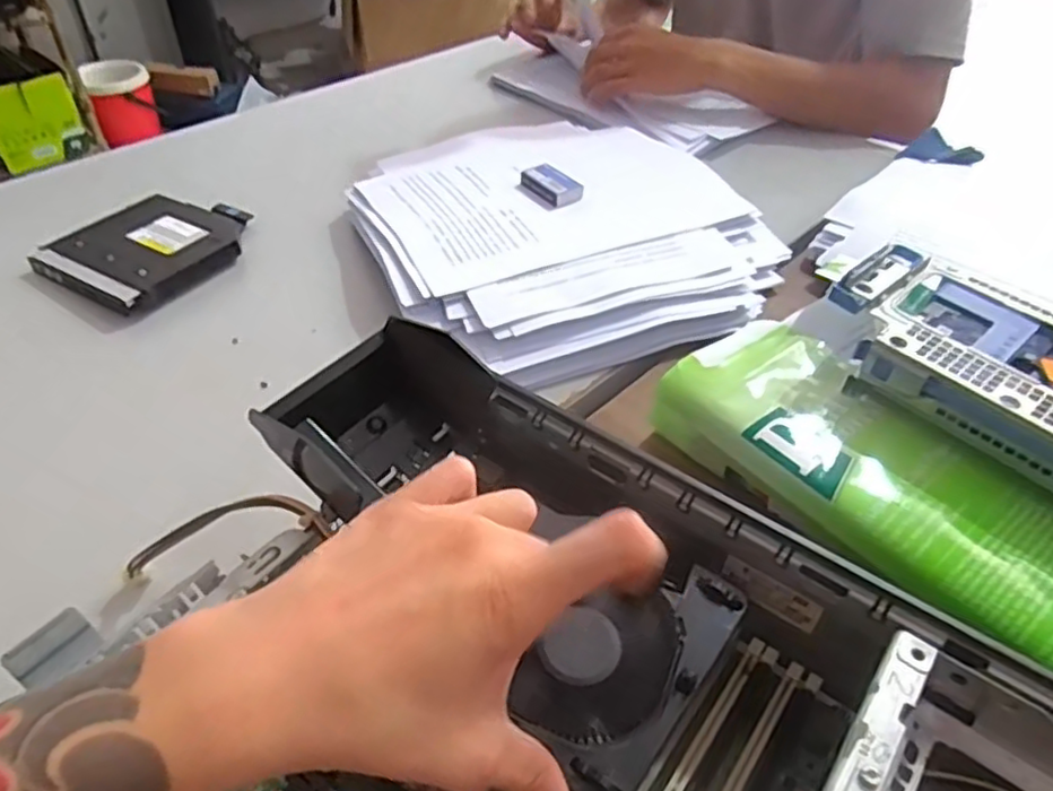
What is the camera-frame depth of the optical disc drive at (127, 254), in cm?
61.3
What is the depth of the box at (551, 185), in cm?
62.7
